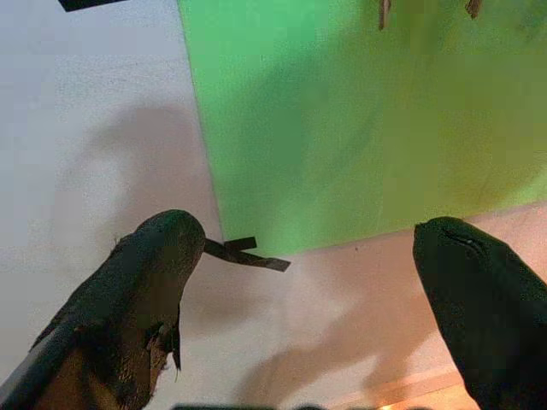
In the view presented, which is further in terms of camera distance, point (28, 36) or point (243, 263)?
point (243, 263)

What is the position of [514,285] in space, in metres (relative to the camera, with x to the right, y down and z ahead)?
(0.045, 0.015, 0.065)

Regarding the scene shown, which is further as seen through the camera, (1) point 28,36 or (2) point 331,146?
(2) point 331,146

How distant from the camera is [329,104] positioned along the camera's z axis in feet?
0.843

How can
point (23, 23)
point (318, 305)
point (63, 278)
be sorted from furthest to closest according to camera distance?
point (318, 305), point (63, 278), point (23, 23)

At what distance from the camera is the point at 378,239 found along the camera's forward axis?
14.35 inches

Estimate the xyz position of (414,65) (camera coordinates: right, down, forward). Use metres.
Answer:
(0.101, -0.101, 0.252)

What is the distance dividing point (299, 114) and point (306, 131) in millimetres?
16

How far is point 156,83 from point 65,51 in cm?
5.1

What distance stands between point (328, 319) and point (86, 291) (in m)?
0.407

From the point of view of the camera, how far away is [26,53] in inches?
7.53

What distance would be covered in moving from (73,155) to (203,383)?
1.152 ft

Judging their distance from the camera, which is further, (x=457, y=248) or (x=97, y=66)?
(x=97, y=66)

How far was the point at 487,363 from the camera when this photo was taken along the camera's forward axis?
0.069 metres

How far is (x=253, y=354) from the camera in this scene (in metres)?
0.442

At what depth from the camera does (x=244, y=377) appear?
473 mm

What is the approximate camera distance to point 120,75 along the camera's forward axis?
0.211 m

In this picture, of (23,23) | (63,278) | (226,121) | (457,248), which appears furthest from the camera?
(63,278)

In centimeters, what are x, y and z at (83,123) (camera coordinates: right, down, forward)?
(-12.4, -5.2, 22.2)

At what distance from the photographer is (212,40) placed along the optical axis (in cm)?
21.2

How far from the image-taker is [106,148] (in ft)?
0.773

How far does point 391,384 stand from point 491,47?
1.877 feet

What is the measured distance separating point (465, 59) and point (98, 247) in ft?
1.053
